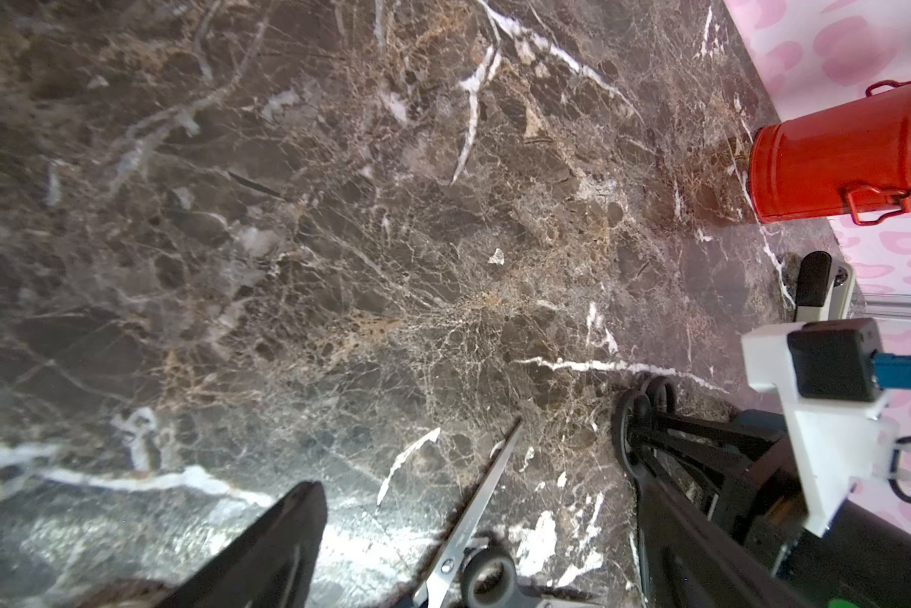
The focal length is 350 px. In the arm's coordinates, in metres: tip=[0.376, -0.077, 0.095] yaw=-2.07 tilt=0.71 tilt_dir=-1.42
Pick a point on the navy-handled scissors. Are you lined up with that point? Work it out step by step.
Navy-handled scissors: pixel (500, 593)
Where the gripper would land if lowered vertically: (384, 412)
Offset right in the picture ≈ 0.062 m
Offset up in the picture ≈ -0.110 m
Picture right, in the arm's axes = (cos(yaw), sin(yaw)) = (cos(-2.07), sin(-2.07)) = (-0.479, -0.878)
Picture up, in the arm's axes = (-sin(yaw), cos(yaw)) = (0.878, -0.479)
Move = offset right × picture right + offset up × picture up = 0.062 × (-0.479, -0.878) + (-0.110) × (0.878, -0.479) = (-0.126, -0.002) m
New position = tip + move = (0.376, -0.077) + (-0.126, -0.002) = (0.250, -0.079) m
Length of the move = √((-0.126)² + (-0.002)²) = 0.126 m
Lined up (within 0.02 m)? 0.126 ≥ 0.02, so no
